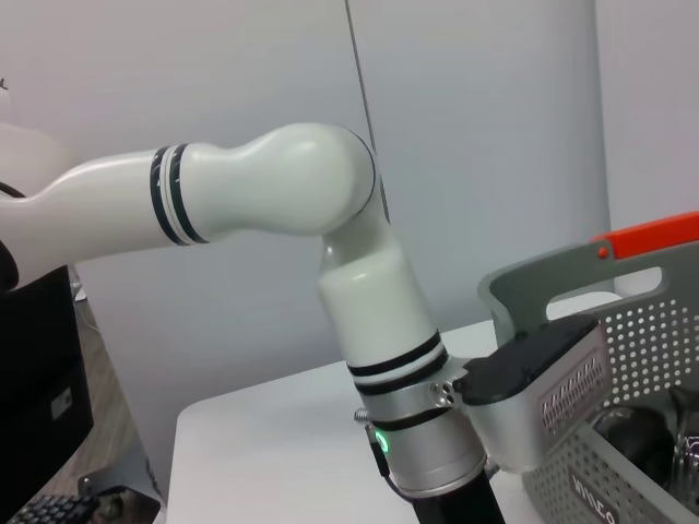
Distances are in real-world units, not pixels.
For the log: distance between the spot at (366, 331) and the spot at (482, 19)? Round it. 51 cm
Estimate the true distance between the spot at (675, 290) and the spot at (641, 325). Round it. 4 cm
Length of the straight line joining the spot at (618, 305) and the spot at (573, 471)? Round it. 21 cm
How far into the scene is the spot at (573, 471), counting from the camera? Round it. 42 cm
